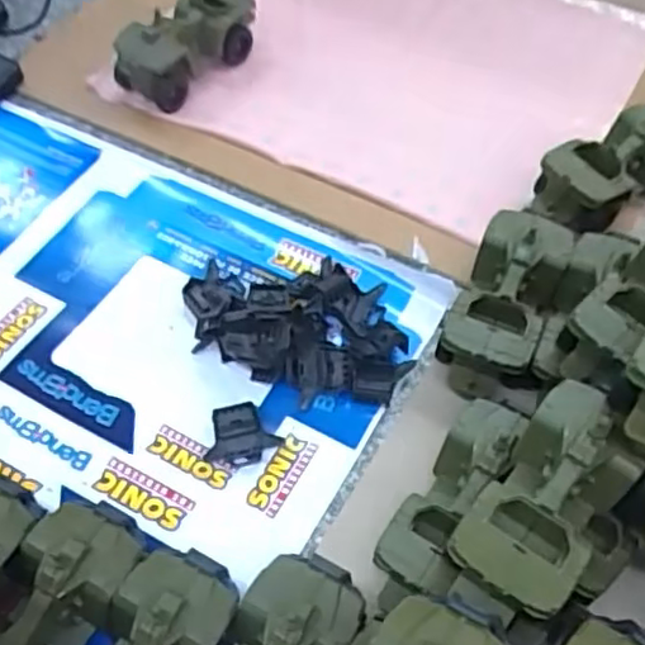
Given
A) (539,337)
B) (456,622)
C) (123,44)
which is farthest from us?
(123,44)

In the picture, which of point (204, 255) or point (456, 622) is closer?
point (456, 622)

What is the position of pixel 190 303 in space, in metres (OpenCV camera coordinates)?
(-0.124, -0.017, 0.734)

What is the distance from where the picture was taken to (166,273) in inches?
30.35

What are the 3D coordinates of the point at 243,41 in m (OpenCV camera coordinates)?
(-0.092, -0.323, 0.941)

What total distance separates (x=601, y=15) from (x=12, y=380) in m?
0.829

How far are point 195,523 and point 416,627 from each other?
236 millimetres

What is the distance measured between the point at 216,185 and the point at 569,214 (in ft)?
1.177

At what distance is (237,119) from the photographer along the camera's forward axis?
36.02 inches

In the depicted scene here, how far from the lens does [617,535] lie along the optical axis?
57.0 centimetres

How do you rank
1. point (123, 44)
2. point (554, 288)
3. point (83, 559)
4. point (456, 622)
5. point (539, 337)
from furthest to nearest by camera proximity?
point (123, 44) → point (554, 288) → point (539, 337) → point (83, 559) → point (456, 622)

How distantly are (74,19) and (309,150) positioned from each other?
357mm

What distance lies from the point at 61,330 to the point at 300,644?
37.9 cm

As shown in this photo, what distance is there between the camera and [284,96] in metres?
0.929

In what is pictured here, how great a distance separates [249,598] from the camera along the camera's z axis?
0.526 metres

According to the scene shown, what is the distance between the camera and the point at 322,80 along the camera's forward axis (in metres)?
0.940

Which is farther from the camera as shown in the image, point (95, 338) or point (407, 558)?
point (95, 338)

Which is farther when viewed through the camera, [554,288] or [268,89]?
[268,89]

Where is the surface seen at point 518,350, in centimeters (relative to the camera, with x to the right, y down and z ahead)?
(16.4, 2.5, 66.5)

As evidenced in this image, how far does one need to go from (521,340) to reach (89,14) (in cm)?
68.3

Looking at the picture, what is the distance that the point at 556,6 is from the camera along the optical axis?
1.054 metres

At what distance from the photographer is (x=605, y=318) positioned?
60.2cm

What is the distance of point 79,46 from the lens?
0.961 m
